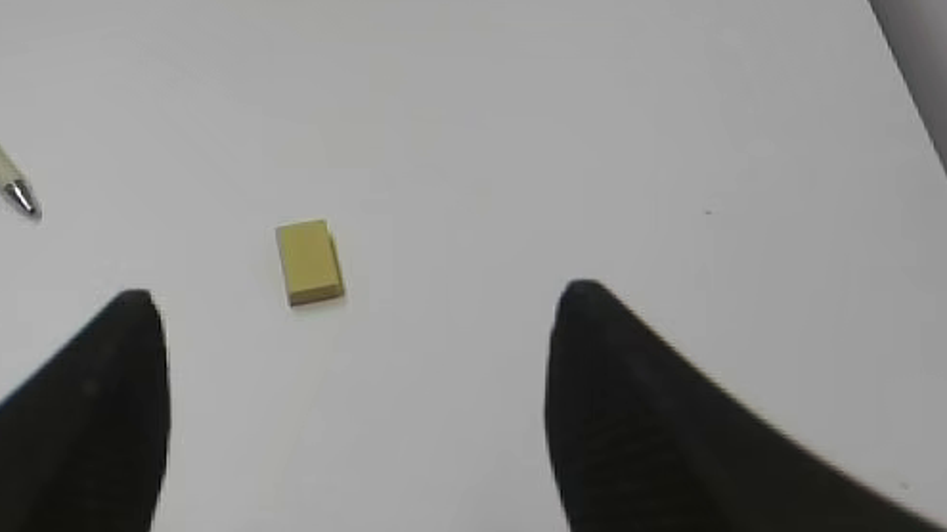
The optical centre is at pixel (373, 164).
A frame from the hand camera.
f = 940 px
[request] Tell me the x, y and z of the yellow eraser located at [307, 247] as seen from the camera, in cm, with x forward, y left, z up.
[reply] (37.9, 2.7, -3.4)
